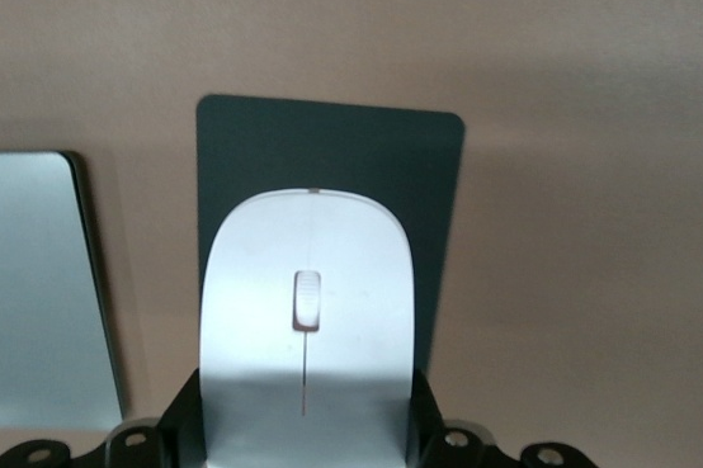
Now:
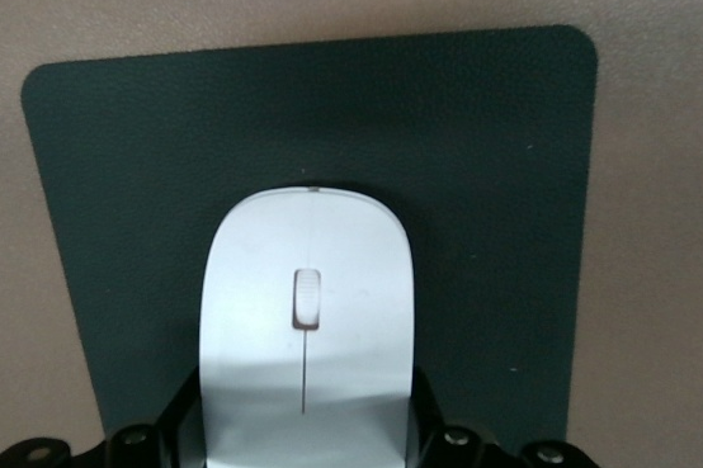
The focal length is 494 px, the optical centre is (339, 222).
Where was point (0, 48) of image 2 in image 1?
[189, 82]
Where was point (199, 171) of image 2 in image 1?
[271, 153]
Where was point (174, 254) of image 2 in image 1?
[251, 191]
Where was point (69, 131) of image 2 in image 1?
[213, 124]
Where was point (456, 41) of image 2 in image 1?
[399, 111]
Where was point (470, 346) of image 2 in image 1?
hidden
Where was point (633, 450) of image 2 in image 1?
[469, 331]
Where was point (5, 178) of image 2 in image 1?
[177, 142]
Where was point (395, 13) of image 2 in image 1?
[373, 94]
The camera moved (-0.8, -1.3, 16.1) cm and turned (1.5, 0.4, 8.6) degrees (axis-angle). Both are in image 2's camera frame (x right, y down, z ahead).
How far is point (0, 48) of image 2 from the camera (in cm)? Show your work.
Match in image 1: (189, 82)
Lens distortion: small
Without the rotation = (189, 82) rotated by (-1.5, -0.4, -8.6) degrees = (168, 120)
Disparity in x = 168 − 0 = 168 px
Pixels from centre = 168 − 339 = -171 px
Depth = (focal length × move right − pixels from centre × move ahead) ÷ disparity = (494 × (-0.8) − (-171) × 16.1) ÷ 168 = (-395.2 − (-2753.1)) ÷ 168 = 2357.9 ÷ 168 = 14.0 cm
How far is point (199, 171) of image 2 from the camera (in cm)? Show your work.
Match in image 1: (271, 153)
Lens distortion: small
Without the rotation = (271, 153) rotated by (-1.5, -0.4, -8.6) degrees = (259, 177)
Disparity in x = 259 − 199 = 60 px
Pixels from centre = 259 − 339 = -80 px
Depth = (focal length × move right − pixels from centre × move ahead) ÷ disparity = (494 × (-0.8) − (-80) × 16.1) ÷ 60 = (-395.2 − (-1288)) ÷ 60 = 892.8 ÷ 60 = 14.9 cm
